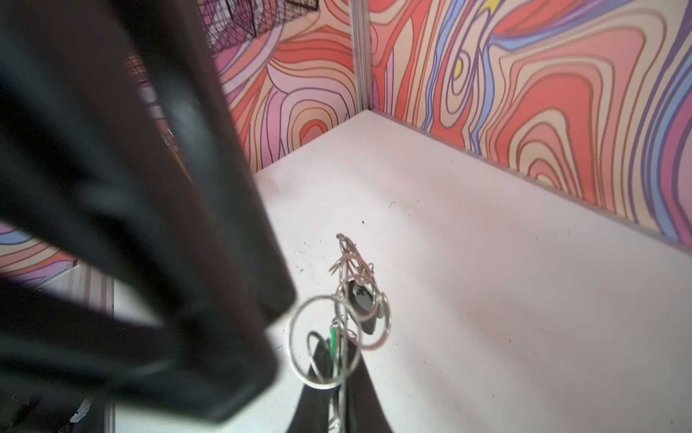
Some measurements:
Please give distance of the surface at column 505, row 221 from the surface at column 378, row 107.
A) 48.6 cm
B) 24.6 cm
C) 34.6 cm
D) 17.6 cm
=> A
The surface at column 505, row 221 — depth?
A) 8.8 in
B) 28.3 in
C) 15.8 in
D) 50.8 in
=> C
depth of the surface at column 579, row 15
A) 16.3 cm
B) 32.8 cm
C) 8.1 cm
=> B
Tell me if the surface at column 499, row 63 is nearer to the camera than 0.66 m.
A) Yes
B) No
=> A
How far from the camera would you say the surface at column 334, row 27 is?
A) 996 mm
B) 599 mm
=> B
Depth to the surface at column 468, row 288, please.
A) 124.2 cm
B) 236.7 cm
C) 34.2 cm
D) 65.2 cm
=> C
